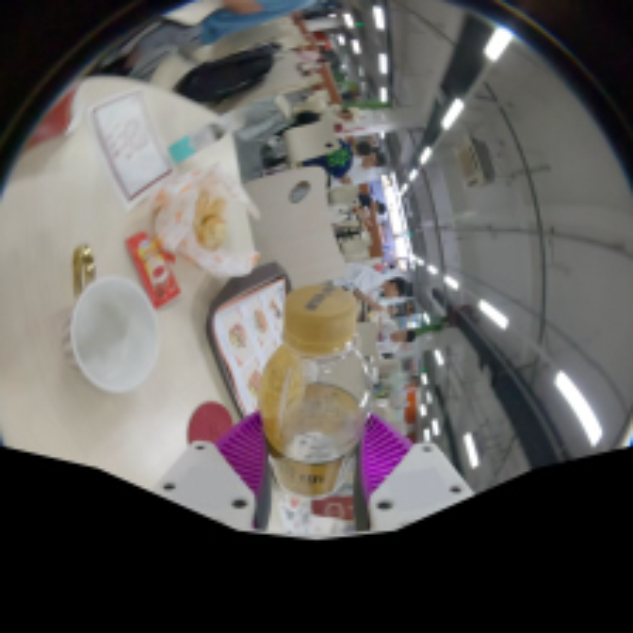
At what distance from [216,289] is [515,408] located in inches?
181.01

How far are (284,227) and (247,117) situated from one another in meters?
2.640

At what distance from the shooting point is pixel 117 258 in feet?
0.565

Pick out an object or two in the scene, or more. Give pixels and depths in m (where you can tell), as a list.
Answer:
- small red-and-white packet [154,269]: 0.214 m
- plate [204,216]: 0.265 m
- bench [114,199]
- white cup [114,334]: 0.155 m
- clear bottle [323,382]
- tray [250,326]: 0.399 m

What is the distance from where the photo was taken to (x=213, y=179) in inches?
10.37

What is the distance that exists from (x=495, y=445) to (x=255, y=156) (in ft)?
22.539

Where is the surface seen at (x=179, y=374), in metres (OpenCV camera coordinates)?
(-0.156, 0.067, 0.242)

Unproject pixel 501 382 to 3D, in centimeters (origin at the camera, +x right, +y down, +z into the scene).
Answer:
(345.7, 127.7, 354.1)

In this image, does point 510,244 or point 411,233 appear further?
point 411,233

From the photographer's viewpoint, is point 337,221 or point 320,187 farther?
point 337,221

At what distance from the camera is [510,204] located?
285.4 centimetres

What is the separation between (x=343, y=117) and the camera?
205.4 cm

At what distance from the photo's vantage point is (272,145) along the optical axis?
2.382 metres

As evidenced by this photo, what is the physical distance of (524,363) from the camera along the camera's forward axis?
3.257 metres

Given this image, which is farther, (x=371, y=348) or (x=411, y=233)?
(x=411, y=233)

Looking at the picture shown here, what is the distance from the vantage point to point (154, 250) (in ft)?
0.705

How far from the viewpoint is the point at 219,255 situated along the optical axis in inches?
10.71

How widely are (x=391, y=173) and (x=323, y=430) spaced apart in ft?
26.233
